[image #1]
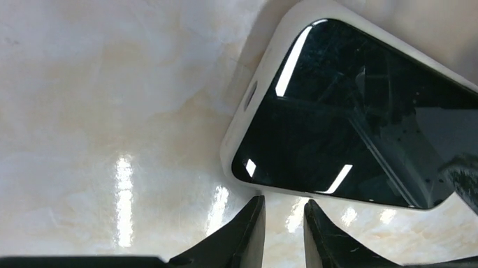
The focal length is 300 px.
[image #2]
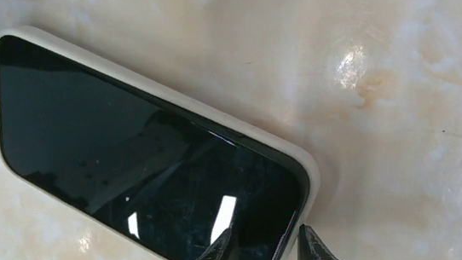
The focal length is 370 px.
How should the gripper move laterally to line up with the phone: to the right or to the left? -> left
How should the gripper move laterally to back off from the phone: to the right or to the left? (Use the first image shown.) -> left
